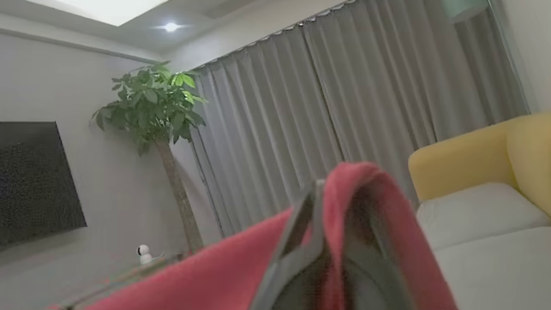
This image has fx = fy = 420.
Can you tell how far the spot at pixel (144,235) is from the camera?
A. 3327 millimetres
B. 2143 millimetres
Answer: A. 3327 millimetres
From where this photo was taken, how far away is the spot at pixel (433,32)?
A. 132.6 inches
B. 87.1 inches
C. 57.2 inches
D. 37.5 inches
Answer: A. 132.6 inches
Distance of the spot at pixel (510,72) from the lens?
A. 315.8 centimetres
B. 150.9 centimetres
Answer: A. 315.8 centimetres
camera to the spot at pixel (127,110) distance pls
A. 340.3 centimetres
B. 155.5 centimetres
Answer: A. 340.3 centimetres
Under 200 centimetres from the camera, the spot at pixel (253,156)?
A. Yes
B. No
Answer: B. No
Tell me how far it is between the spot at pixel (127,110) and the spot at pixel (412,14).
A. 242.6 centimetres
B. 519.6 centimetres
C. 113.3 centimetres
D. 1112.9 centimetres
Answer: A. 242.6 centimetres
